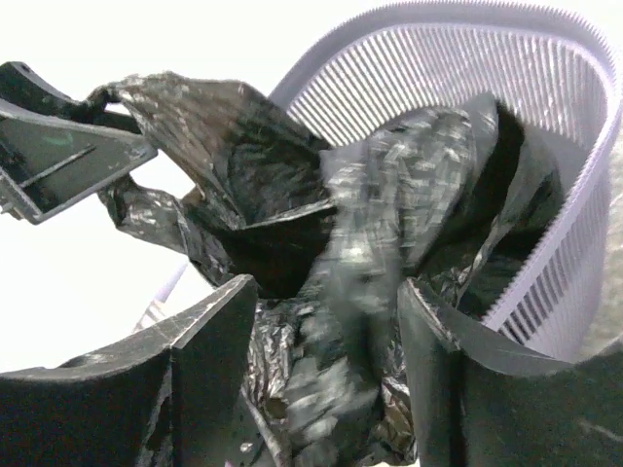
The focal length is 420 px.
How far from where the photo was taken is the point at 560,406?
0.044m

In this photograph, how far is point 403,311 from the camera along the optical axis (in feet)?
0.448

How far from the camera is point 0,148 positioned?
259 millimetres

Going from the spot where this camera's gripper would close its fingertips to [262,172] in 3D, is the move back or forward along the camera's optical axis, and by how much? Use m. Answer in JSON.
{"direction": "forward", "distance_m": 0.144}

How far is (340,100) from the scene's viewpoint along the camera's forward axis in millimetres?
372

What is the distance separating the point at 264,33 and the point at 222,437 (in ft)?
2.784

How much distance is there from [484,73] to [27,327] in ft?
2.481

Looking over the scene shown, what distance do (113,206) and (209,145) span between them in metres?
0.079

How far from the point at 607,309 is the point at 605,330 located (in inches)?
0.81

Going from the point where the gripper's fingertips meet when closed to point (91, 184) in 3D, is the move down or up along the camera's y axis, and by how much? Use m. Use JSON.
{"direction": "up", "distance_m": 0.049}

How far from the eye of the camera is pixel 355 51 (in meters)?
0.346

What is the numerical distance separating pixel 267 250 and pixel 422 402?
0.164m

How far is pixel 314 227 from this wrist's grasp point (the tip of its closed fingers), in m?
0.113

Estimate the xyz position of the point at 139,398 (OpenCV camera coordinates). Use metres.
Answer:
(-0.028, 0.027, 0.070)

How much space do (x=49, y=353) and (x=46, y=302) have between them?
0.093 meters

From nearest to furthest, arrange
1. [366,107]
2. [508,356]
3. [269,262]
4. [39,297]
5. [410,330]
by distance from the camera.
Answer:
[508,356], [410,330], [269,262], [366,107], [39,297]

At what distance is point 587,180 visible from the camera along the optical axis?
178 millimetres

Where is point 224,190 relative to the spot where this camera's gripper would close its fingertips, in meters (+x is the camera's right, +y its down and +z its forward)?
(-0.061, -0.046, 0.127)

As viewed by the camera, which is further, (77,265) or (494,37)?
(77,265)

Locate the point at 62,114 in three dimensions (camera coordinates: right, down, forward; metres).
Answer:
(-0.181, -0.087, 0.320)

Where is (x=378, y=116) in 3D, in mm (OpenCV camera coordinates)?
(63, -110, 392)

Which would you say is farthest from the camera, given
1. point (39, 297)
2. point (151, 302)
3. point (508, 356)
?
point (151, 302)

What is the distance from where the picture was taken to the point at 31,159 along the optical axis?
265mm

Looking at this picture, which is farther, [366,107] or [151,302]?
[151,302]

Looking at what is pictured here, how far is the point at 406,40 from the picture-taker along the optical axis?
0.325m

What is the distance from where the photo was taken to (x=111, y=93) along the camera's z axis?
30.1cm

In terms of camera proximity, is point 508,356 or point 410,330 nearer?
point 508,356
